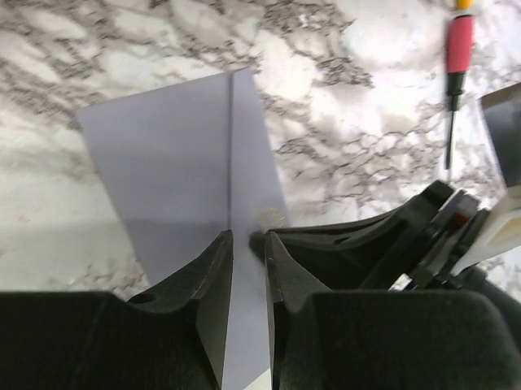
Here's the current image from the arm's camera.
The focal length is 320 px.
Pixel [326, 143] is zero inches above the table.
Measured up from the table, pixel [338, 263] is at three inches.
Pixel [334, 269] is three inches above the table.
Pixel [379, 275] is four inches above the table.
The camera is seven inches above the table.
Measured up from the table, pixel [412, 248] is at five inches.
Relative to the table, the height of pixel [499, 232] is six inches.
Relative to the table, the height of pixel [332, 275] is three inches.
